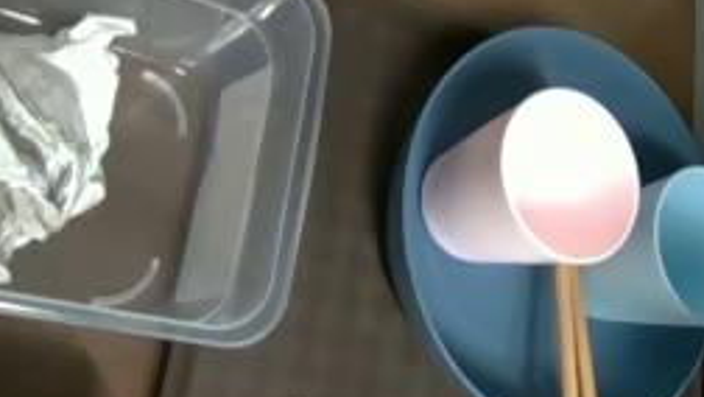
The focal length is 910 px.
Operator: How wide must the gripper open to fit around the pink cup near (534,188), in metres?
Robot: 0.096m
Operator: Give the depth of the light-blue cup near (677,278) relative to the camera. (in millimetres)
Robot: 451mm
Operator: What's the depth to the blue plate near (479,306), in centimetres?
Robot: 45.5cm
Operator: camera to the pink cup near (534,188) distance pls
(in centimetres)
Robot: 39.1cm
